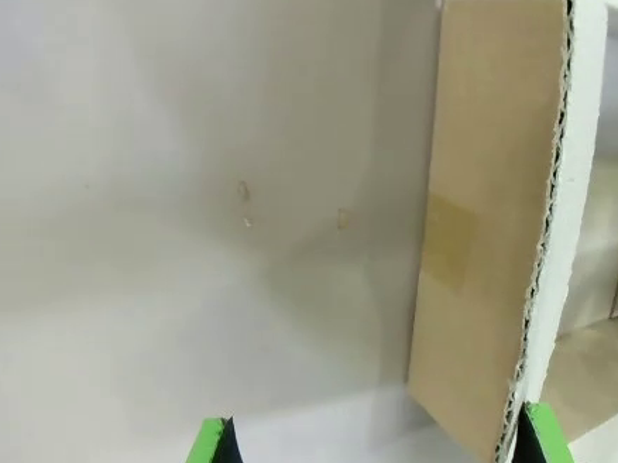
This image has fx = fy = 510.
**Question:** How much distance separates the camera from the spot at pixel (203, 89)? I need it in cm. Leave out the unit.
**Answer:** 22.0

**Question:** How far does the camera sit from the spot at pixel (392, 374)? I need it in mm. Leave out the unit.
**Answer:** 325

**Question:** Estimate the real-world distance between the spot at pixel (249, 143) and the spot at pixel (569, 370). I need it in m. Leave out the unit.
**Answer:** 0.288

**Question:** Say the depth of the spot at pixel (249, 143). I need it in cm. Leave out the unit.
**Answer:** 23.7

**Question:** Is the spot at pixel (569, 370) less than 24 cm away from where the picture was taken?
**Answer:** No.

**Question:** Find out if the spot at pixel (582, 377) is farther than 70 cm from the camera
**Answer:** No.

